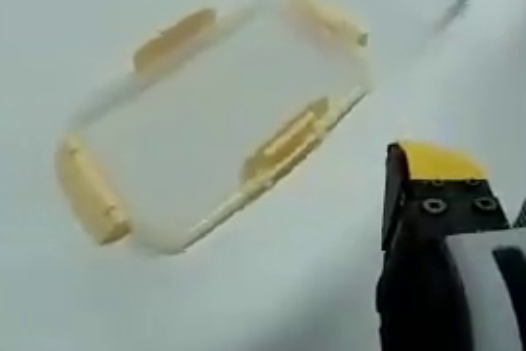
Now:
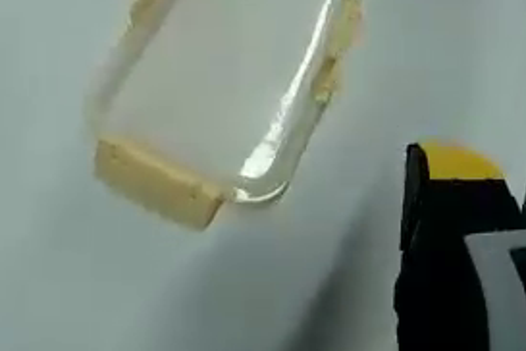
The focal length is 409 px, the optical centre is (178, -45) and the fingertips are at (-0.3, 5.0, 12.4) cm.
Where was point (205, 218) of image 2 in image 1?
[106, 236]
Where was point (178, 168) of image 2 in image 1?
[108, 189]
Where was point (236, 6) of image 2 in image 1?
[228, 86]
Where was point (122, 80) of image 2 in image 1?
[109, 108]
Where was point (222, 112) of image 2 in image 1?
[170, 163]
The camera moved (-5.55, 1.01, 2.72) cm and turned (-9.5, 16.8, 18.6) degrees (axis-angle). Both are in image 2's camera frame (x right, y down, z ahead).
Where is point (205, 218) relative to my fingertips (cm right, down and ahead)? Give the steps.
Same point in image 1: (106, 236)
Lens distortion: noticeable, but triangulation still works here
With the camera's turn undone = (106, 236) rotated by (9.5, -16.8, -18.6) degrees = (72, 186)
Disparity in x = 72 - 205 = -133 px
Pixels from centre = 72 - 178 = -106 px
Depth = (focal length * move right - pixels from centre * move ahead) / disparity = (409 * (-5.55) - (-106) * 2.72) / (-133) = (-2269.95 - (-288.32)) / (-133) = -1981.63 / (-133) = 14.9 cm
Right of the camera ~ 1.2 cm
Down from the camera ~ 11.3 cm
From the fingertips = (right, down, depth) - fingertips = (1.2, 11.3, 14.9) - (-0.3, 5.0, 12.4) = (1.5, 6.3, 2.5) cm
Between the fingers? no
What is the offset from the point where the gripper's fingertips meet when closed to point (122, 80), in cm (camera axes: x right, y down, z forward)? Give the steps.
Same point in image 1: (109, 108)
Lens distortion: small
With the camera's turn undone = (109, 108) rotated by (9.5, -16.8, -18.6) degrees = (30, 78)
Disparity in x = 30 - 122 = -92 px
Pixels from centre = 30 - 178 = -148 px
Depth = (focal length * move right - pixels from centre * move ahead) / disparity = (409 * (-5.55) - (-148) * 2.72) / (-92) = (-2269.95 - (-402.56)) / (-92) = -1867.39 / (-92) = 20.3 cm
Right of the camera ~ -2.9 cm
Down from the camera ~ 6.4 cm
From the fingertips = (right, down, depth) - fingertips = (-2.9, 6.4, 20.3) - (-0.3, 5.0, 12.4) = (-2.6, 1.4, 7.9) cm
Between the fingers? no
